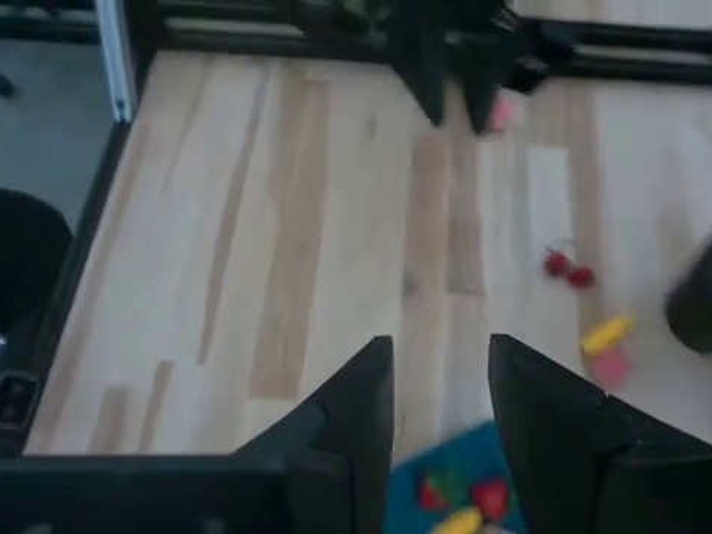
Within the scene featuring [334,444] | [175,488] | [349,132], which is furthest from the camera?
[349,132]

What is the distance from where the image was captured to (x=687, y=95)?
551 mm

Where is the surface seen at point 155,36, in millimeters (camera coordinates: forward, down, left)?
(585, -272, 235)

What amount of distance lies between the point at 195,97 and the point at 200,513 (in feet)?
2.000

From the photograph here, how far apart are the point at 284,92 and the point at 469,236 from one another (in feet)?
0.916

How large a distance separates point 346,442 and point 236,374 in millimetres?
416

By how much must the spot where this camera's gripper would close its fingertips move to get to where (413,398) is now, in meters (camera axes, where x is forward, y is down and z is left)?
(0.331, 0.101, -0.033)

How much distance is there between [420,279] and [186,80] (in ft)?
1.215

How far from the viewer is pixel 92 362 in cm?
46.5

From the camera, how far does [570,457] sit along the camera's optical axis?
63 mm

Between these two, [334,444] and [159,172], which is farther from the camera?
[159,172]

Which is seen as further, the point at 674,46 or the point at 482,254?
the point at 674,46

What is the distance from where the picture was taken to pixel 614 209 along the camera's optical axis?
49.9 cm

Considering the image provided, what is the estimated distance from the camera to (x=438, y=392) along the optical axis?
440 millimetres

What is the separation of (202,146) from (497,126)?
33.4 centimetres

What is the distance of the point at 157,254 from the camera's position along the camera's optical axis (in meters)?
0.504

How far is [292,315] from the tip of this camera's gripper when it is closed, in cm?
37.6

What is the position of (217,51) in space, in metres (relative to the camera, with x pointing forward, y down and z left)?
(0.600, -0.263, 0.168)

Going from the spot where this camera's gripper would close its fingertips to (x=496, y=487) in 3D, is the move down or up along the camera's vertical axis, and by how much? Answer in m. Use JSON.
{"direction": "down", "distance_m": 0.161}

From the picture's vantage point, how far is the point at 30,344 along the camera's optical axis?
461 millimetres

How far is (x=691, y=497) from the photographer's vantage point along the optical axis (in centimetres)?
4.0

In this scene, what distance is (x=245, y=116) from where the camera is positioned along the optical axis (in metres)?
0.566

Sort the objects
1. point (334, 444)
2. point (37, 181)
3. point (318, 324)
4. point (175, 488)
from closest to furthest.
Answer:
point (175, 488) < point (334, 444) < point (318, 324) < point (37, 181)

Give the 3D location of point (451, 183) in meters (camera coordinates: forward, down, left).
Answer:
(0.521, -0.092, -0.105)

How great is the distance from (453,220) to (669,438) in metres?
0.457

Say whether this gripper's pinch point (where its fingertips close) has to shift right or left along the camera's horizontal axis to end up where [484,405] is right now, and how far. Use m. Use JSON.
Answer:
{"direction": "right", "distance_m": 0.098}

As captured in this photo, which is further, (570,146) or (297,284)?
(570,146)
